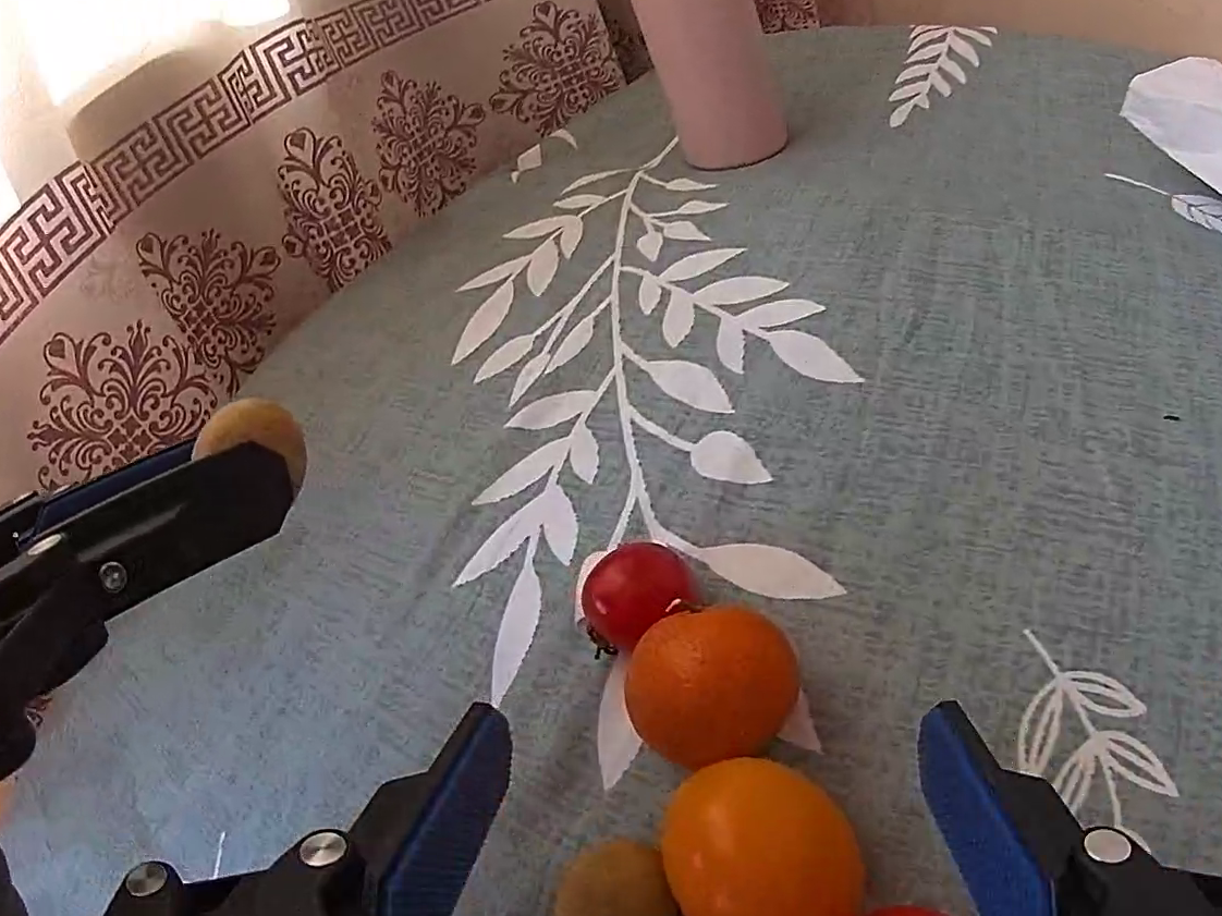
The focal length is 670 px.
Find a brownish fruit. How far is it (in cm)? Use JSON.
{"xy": [615, 911], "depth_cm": 11.6}
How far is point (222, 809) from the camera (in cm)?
16.9
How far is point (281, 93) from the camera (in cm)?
27.0
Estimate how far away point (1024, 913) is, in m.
0.068
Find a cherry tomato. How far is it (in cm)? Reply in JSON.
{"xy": [639, 581], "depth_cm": 16.2}
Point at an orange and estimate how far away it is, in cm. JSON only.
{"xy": [760, 856], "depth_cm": 11.1}
